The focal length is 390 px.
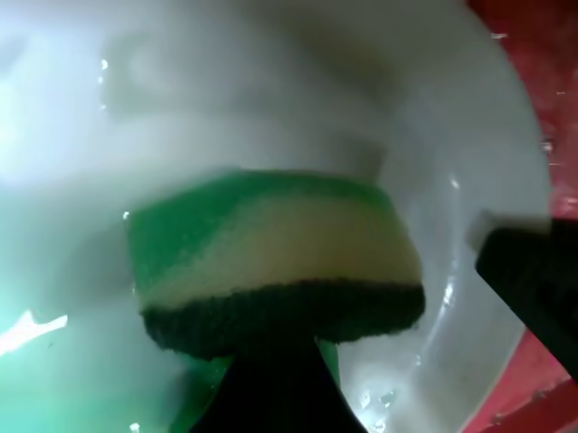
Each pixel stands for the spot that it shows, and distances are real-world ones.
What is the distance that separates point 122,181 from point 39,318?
3.0cm

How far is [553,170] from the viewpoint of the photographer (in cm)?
11.9

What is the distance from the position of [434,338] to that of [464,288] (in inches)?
0.78

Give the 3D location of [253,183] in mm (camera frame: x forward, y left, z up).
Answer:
(73, 7, 6)

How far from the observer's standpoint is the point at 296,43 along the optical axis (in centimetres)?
6.4

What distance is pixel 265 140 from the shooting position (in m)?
0.072

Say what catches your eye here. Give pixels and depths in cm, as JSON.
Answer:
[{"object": "green-and-yellow sponge", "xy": [273, 260], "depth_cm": 7.2}]

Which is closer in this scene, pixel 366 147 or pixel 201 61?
pixel 201 61

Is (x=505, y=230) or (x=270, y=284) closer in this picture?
(x=270, y=284)

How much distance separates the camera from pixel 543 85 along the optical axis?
10.1cm

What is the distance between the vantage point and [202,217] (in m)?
0.071

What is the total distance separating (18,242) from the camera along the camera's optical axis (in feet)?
0.204

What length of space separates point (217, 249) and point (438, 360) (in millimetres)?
89

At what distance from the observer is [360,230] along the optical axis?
8.0 cm

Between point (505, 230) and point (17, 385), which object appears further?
point (505, 230)

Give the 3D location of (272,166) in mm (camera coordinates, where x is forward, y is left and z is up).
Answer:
(74, 3, 9)

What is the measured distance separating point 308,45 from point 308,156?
0.021 metres

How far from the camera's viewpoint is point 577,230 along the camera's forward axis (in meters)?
0.090
